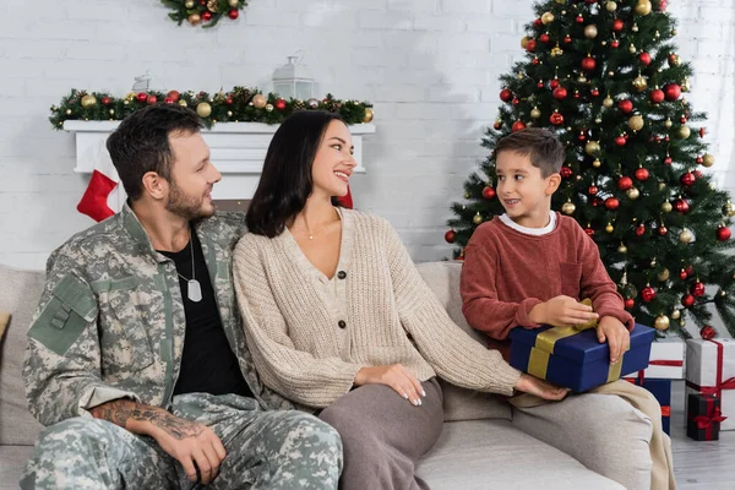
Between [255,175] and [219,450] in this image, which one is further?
[255,175]

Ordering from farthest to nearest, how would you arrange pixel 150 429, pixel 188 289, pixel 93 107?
1. pixel 93 107
2. pixel 188 289
3. pixel 150 429

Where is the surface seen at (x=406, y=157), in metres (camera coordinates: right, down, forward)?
(0.21, -0.47, 4.63)

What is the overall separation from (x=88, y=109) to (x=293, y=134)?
1.84 metres

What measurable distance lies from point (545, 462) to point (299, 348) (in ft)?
2.16

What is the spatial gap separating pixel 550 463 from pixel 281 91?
8.54 ft

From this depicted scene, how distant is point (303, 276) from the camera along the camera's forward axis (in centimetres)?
220

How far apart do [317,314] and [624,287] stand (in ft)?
5.63

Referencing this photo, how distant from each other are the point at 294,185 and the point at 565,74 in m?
1.71

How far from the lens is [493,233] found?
2369 mm

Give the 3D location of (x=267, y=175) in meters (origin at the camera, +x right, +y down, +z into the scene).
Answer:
(-0.27, -0.19, 2.34)

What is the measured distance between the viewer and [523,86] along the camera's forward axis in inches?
146

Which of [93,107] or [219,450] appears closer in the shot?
[219,450]

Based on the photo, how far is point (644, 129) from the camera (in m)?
3.46

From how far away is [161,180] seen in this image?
2.15 m

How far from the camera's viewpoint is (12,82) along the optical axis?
4.16 m

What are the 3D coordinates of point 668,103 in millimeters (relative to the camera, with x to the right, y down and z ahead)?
(1205, -567, 3473)

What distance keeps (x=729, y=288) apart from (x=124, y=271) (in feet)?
8.60

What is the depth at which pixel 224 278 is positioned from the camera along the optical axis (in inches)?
85.7

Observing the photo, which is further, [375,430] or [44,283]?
[44,283]

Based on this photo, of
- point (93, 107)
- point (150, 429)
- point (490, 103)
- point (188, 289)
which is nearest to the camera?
point (150, 429)

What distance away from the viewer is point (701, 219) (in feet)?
11.5

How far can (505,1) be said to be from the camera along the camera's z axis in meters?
4.61
